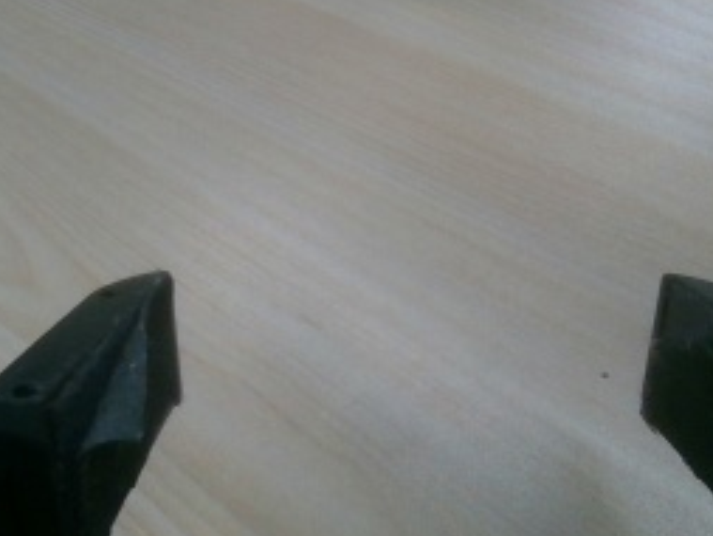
Question: Which object, the point at (556, 523) or the point at (379, 198), has more distance to the camera?
Answer: the point at (379, 198)

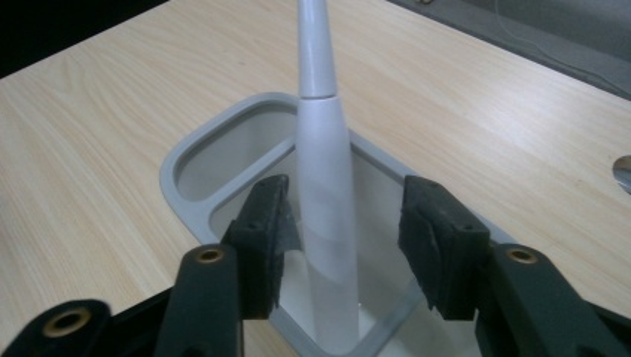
Question: Which object, the point at (18, 121) or the point at (622, 182), has more distance to the camera?
Answer: the point at (18, 121)

